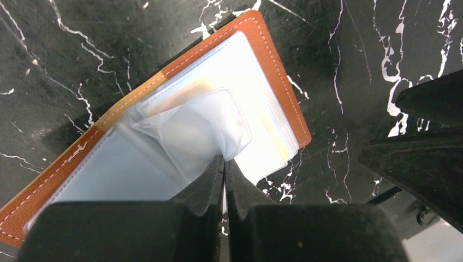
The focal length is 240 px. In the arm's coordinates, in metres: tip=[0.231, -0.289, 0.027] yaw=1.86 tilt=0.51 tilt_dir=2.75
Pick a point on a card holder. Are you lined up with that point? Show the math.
Card holder: at (164, 136)
Going straight down, the gripper lands at: (218, 152)
Gap right in the picture ≈ -0.034 m
Gap up in the picture ≈ 0.024 m
Picture right, in the arm's axes = (cos(yaw), sin(yaw)) = (cos(1.86), sin(1.86)) = (-0.285, 0.958)
Picture up, in the arm's axes = (-sin(yaw), cos(yaw)) = (-0.958, -0.285)
Move = gap right * picture right + gap up * picture up = -0.034 * (-0.285, 0.958) + 0.024 * (-0.958, -0.285) = (-0.013, -0.039) m
Target = tip + move = (0.231, -0.289) + (-0.013, -0.039) = (0.218, -0.328) m
Distance to move = sqrt((-0.013)^2 + (-0.039)^2) = 0.041 m
Lined up (within 0.02 m)? 0.041 >= 0.02, so no
